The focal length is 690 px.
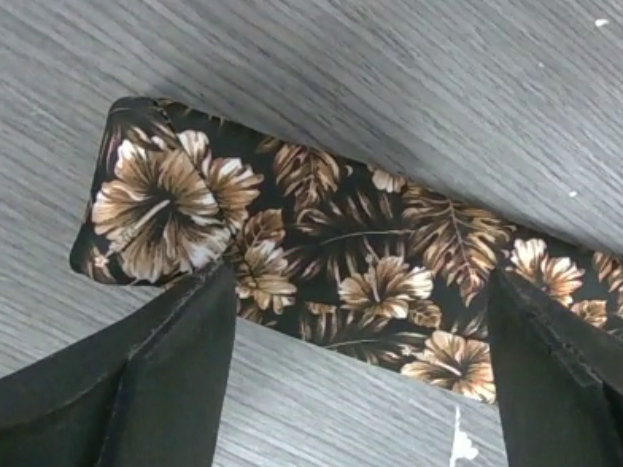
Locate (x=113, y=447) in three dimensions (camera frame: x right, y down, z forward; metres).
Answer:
(-0.023, 0.025, 0.083)

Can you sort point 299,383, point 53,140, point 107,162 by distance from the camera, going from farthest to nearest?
1. point 299,383
2. point 53,140
3. point 107,162

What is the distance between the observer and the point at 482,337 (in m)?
0.19

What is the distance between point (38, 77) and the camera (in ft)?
0.52

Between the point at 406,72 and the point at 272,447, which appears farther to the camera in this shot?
the point at 272,447

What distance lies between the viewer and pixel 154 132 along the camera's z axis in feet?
0.47

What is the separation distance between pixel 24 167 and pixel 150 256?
42 millimetres

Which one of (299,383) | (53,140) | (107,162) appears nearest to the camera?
(107,162)

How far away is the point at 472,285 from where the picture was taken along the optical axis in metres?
0.18

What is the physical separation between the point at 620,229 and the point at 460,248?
51mm

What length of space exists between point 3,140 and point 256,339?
78 millimetres

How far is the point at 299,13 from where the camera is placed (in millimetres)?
158

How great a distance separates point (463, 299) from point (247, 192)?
6.5cm

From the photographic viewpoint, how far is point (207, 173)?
5.83 inches

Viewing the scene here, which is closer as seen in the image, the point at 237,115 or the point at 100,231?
the point at 100,231

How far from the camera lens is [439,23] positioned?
16.2cm

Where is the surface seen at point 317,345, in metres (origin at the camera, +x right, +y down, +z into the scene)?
(0.002, 0.029, 0.180)

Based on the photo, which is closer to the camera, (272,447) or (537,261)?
(537,261)

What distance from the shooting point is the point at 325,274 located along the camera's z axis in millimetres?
169

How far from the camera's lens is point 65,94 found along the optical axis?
16.0cm

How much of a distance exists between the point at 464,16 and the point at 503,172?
0.04m

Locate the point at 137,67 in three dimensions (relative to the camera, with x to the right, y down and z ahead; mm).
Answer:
(-40, -38, 160)

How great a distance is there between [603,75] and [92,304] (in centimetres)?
14.3
